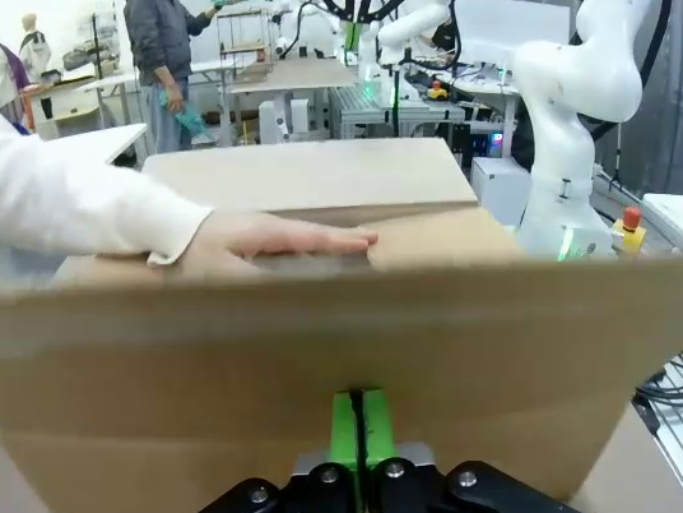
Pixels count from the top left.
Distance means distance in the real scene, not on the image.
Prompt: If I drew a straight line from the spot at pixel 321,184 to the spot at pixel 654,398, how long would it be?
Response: approximately 49.3 centimeters

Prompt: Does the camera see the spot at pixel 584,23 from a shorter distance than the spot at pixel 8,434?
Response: no

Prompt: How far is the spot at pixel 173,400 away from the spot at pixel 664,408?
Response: approximately 62.2 centimeters

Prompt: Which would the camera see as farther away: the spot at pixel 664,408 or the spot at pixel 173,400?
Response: the spot at pixel 664,408

